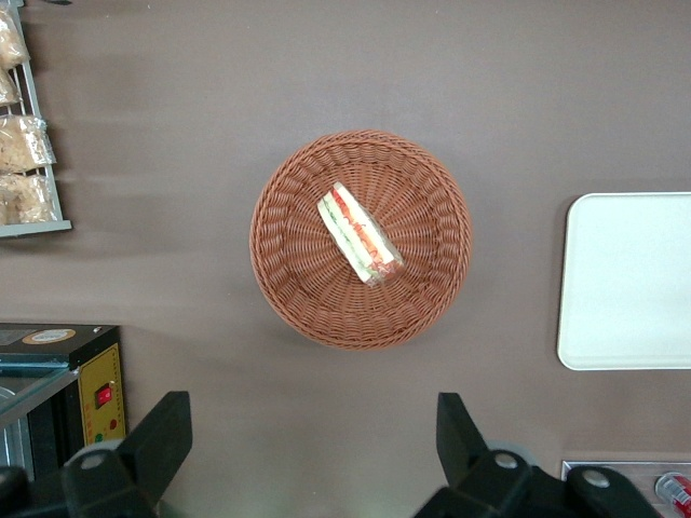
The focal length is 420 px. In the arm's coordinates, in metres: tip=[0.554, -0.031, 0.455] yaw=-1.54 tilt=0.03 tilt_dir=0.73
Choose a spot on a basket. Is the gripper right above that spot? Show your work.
Basket: at (290, 281)
Going straight down, the gripper lands at: (344, 257)
Offset right in the image ≈ -0.077 m
Offset up in the image ≈ -0.033 m
Image right, in the arm's axes = (cos(yaw), sin(yaw)) = (cos(-1.54), sin(-1.54)) = (0.031, -1.000)
Image up, in the arm's axes = (-sin(yaw), cos(yaw)) = (1.000, 0.031)
Move = offset right × image right + offset up × image up = -0.077 × (0.031, -1.000) + (-0.033) × (1.000, 0.031) = (-0.035, 0.076) m
Goal = tip + move = (0.554, -0.031) + (-0.035, 0.076) = (0.519, 0.045) m
Length of the move = √((-0.035)² + 0.076²) = 0.084 m
Lined up (within 0.02 m)? 0.084 ≥ 0.02, so no
